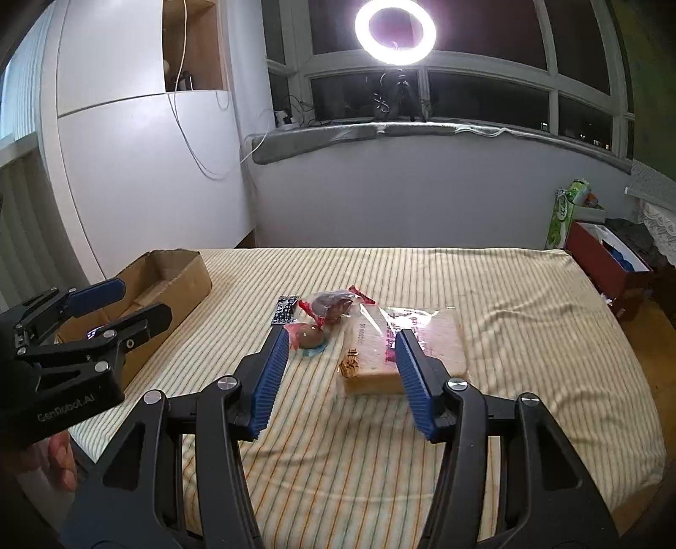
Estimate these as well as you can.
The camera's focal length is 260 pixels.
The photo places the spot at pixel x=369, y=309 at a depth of 0.25 m.
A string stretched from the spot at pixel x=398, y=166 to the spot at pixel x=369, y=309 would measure 0.61 m.
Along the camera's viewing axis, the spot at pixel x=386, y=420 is 0.18 m out.
